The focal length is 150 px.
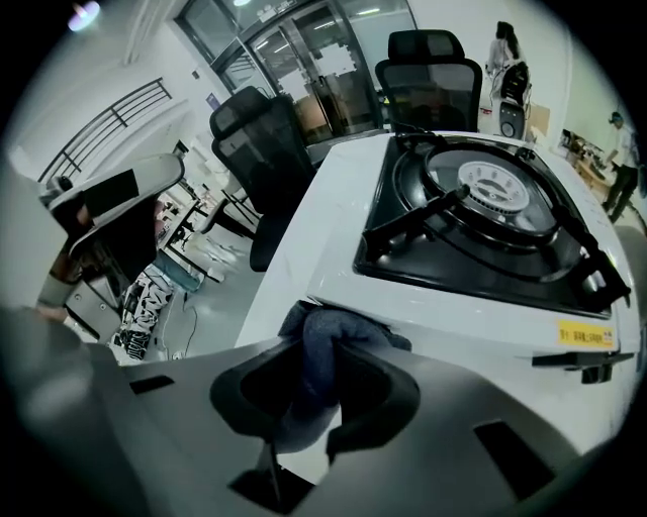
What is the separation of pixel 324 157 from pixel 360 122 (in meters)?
2.879

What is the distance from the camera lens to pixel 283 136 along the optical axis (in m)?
0.657

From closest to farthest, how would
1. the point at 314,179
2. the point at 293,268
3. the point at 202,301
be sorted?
the point at 293,268, the point at 314,179, the point at 202,301

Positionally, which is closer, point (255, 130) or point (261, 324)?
point (261, 324)

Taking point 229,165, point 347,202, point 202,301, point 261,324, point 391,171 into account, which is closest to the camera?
point 391,171

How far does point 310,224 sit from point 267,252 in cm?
53.2

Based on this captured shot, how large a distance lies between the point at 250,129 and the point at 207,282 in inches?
71.46

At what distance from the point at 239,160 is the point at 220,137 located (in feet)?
0.549

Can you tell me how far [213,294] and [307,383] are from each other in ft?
6.274

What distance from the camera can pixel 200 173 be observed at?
10.690ft

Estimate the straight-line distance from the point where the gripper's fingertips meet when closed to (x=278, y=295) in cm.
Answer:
11.9

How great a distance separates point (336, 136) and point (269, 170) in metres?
2.689

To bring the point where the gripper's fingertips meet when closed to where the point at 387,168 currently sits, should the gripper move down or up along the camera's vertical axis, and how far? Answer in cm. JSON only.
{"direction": "up", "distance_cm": 15.1}

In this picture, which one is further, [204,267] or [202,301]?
[204,267]

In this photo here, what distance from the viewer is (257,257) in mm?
745

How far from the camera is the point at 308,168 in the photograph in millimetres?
775

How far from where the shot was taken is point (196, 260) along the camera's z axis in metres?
2.188

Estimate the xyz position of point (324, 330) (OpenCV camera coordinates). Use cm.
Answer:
(0.3, 4.3, 9.3)

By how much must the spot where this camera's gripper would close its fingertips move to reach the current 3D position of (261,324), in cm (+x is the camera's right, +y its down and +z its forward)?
(-7.5, 3.4, 9.2)

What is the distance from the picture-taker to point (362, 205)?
243 millimetres

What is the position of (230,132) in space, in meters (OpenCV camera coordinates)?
(-0.477, -0.701, 0.604)

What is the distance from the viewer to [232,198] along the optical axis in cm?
148.3

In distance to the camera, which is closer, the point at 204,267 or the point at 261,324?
the point at 261,324

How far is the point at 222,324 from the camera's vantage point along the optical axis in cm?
127.1

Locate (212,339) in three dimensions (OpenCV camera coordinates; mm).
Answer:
(-1046, 756, 1225)

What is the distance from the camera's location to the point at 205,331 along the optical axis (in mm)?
1314

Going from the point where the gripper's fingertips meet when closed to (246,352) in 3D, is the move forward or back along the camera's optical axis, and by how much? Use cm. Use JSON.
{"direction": "back", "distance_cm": 3.8}
